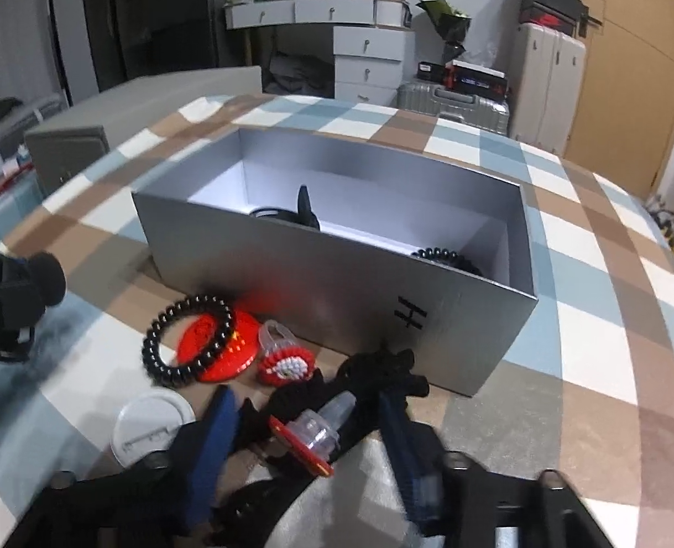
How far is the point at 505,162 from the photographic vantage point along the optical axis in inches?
14.19

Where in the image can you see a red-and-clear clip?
(311, 433)

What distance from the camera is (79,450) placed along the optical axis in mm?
105

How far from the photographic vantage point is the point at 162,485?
59 mm

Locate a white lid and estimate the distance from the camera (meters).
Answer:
[151, 433], 0.117 meters

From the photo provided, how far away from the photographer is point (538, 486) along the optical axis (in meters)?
0.061

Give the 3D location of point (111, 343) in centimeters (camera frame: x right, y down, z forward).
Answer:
(-12.0, 3.5, 15.1)

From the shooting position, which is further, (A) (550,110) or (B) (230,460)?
(A) (550,110)

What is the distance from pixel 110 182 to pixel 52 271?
0.763 ft

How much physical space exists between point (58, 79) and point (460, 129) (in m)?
3.326

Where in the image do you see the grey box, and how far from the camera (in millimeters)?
[332, 296], 135 millimeters

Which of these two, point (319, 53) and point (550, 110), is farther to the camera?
point (319, 53)

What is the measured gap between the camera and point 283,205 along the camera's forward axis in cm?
23.7

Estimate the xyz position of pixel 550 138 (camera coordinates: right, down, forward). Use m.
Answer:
(0.992, -0.643, 1.265)

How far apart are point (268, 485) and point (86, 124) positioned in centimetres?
51.3

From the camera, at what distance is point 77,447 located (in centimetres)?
10.6

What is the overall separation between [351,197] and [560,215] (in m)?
0.219

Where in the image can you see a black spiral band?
[183, 340]

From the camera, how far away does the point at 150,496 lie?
5.5cm

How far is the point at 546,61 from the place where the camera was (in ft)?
3.439

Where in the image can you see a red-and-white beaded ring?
(288, 366)

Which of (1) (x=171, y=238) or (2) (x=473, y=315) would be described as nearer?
(2) (x=473, y=315)

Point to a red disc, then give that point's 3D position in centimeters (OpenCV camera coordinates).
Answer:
(238, 356), at (-4.4, 3.7, 14.5)
